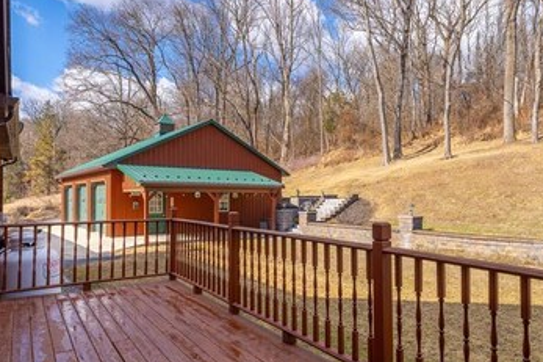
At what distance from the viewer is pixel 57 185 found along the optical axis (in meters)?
33.9

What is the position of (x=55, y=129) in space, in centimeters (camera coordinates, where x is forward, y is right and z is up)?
(3452, -1630, 391)

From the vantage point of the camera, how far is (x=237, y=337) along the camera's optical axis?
357 centimetres

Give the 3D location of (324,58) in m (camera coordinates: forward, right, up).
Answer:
(29.52, 3.79, 8.41)

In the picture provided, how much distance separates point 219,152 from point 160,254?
19.9 ft

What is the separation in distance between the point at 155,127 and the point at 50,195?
11.6 meters

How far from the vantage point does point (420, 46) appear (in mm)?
25068

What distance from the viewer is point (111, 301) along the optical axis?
4.85 meters

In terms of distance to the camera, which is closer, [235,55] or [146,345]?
[146,345]

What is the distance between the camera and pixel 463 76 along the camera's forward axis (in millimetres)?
28086

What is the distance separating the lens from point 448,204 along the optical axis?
13092 millimetres

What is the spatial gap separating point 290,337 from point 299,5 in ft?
84.5

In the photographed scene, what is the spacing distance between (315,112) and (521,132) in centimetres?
1490

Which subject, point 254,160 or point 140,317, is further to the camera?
point 254,160

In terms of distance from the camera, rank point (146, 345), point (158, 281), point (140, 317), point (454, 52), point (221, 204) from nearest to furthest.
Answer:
point (146, 345) → point (140, 317) → point (158, 281) → point (221, 204) → point (454, 52)

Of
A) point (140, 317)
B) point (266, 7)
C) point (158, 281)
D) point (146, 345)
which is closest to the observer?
point (146, 345)

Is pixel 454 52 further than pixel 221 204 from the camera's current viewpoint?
Yes

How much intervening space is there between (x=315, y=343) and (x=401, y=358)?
2.42ft

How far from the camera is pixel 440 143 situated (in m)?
23.4

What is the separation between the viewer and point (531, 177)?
1299cm

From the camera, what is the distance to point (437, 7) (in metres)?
23.4

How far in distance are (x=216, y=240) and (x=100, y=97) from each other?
25.4 m

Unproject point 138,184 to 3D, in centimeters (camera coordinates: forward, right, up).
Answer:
(1298, -383, -10)
